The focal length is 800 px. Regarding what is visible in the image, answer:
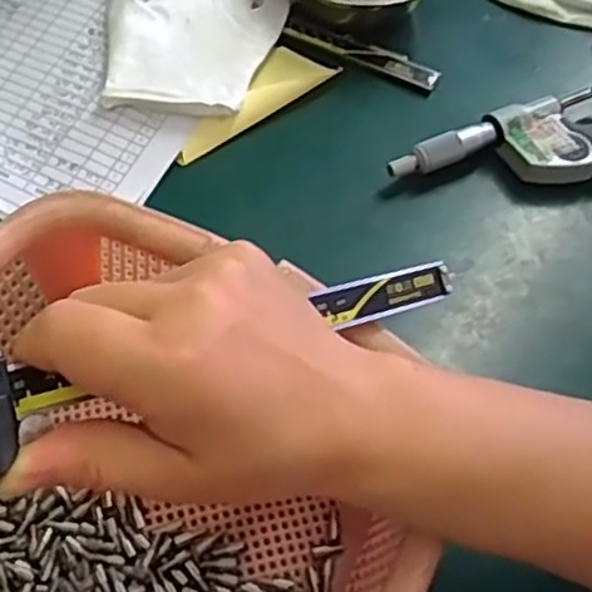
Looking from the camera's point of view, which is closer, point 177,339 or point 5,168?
point 177,339

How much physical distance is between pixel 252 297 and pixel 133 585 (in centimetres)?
15.5

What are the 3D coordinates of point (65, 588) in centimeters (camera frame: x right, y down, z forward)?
(-9.2, 11.6, 33.1)

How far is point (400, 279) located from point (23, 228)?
163 mm

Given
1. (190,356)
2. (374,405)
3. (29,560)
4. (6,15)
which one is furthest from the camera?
(6,15)

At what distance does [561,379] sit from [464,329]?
5.2cm

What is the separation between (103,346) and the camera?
0.724 ft

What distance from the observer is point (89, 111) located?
18.88 inches

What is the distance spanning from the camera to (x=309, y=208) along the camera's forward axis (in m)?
0.469

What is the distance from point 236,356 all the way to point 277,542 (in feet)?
0.502

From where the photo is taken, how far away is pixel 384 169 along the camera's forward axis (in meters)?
0.477

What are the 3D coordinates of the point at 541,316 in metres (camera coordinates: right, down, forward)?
(0.126, 0.009, 0.437)

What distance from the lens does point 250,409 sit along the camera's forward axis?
233mm

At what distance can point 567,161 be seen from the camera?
1.534 feet

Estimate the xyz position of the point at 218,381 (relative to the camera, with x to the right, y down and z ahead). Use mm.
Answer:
(-21, 23, 225)

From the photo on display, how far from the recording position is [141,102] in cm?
48.1

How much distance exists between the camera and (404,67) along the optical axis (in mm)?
520

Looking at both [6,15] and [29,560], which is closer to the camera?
[29,560]

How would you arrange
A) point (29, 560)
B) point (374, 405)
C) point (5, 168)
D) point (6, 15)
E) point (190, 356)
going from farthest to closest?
point (6, 15)
point (5, 168)
point (29, 560)
point (374, 405)
point (190, 356)

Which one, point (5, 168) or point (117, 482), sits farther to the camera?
point (5, 168)

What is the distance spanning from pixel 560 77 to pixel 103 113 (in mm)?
299

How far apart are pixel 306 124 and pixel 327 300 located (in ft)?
0.684

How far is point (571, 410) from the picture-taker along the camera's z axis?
301 millimetres
